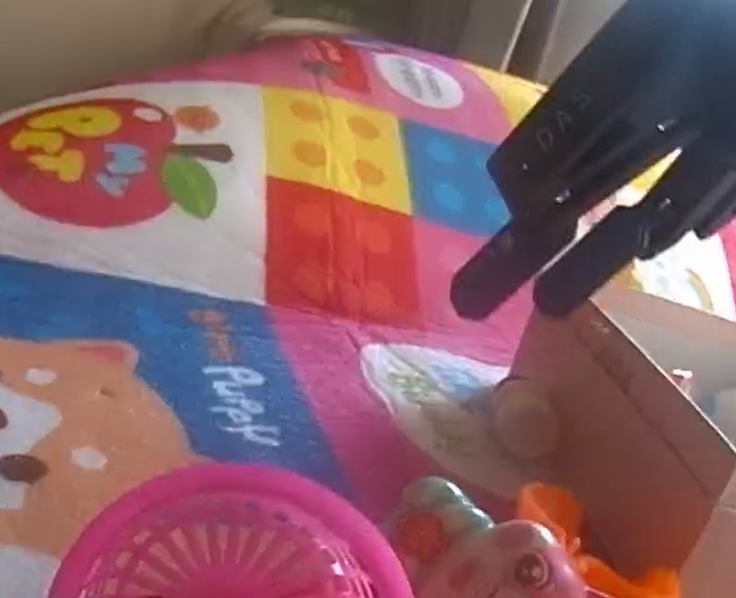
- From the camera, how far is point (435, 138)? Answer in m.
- around 0.598 m
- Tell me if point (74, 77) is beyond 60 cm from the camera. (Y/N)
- Y
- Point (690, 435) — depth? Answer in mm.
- around 275 mm
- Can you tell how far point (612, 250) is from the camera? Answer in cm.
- around 21.5 cm
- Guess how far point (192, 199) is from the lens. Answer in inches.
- around 18.1 in
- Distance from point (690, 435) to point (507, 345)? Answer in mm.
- around 225 mm
